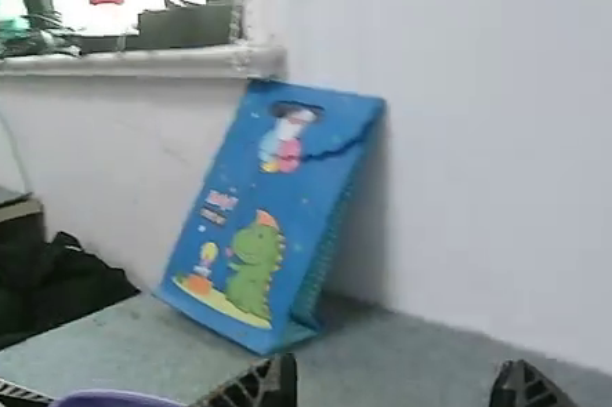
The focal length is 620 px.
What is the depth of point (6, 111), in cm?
125.5
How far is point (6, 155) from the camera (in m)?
1.317
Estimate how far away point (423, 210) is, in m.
0.588
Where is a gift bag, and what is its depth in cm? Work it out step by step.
Pixel: (268, 213)
Endpoints: (228, 337), (306, 87)
Apparent size = √((306 - 228)² + (337 - 87)²) = 262 px
Real size ≈ 26.6 cm
Depth = focal length × real size / apparent size = 620 × 26.6 / 262 = 62.9 cm
